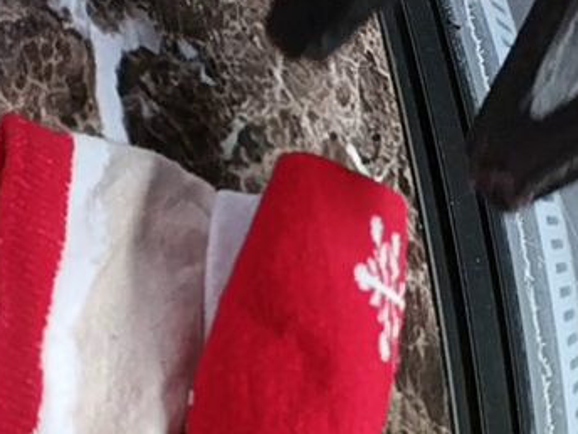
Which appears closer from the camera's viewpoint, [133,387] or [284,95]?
[133,387]

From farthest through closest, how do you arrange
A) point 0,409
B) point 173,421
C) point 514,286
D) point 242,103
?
point 514,286 > point 242,103 > point 173,421 > point 0,409

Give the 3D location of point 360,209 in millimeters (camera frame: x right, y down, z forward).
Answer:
(12, -1, 97)

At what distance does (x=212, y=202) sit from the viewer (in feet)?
0.359

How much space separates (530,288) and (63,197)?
0.179 meters

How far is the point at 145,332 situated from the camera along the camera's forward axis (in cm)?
9.1

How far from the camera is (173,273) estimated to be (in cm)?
9.9

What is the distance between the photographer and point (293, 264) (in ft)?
0.291

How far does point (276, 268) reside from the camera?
0.089 metres

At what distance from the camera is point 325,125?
0.149 meters

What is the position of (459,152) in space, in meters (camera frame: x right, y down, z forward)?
(0.061, -0.023, 0.200)

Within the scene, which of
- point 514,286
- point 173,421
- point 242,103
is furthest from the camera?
point 514,286

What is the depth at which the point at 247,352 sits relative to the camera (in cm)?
8.4

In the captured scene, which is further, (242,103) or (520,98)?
(242,103)

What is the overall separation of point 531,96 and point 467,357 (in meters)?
0.113

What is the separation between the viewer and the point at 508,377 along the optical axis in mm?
192

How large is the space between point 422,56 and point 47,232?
154 mm

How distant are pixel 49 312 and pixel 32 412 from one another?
0.016 m

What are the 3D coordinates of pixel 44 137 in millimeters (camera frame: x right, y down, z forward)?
(-39, -13, 86)

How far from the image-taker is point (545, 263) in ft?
0.743

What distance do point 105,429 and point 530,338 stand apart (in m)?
0.173

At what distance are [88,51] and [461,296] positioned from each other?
0.440 feet

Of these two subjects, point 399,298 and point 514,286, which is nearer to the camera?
point 399,298
